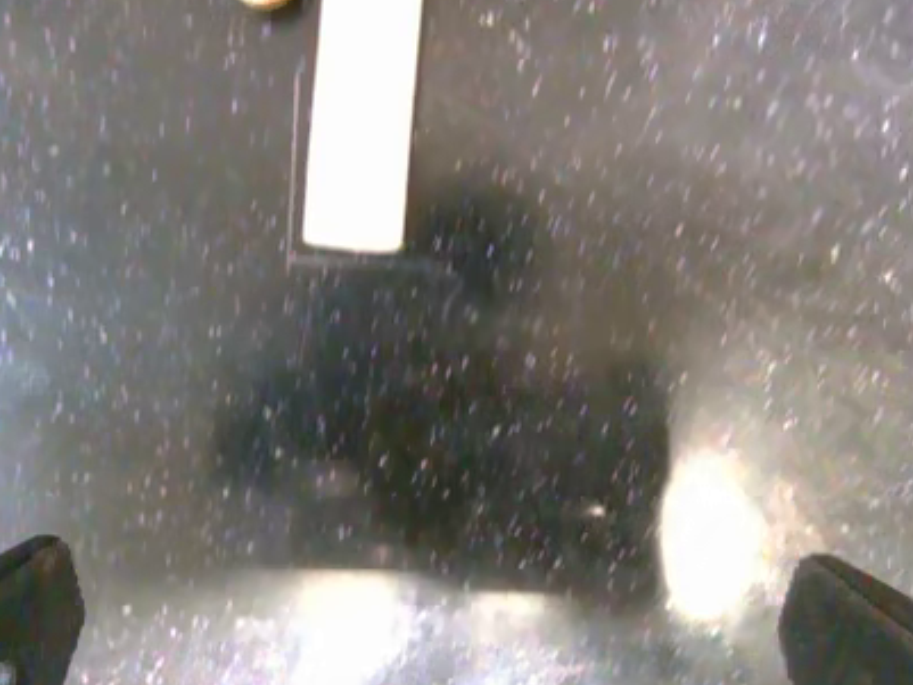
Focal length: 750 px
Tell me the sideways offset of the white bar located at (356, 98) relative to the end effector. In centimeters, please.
1.1 to the left

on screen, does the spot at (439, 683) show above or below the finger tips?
below

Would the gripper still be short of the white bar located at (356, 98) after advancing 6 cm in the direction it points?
no

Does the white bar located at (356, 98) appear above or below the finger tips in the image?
above

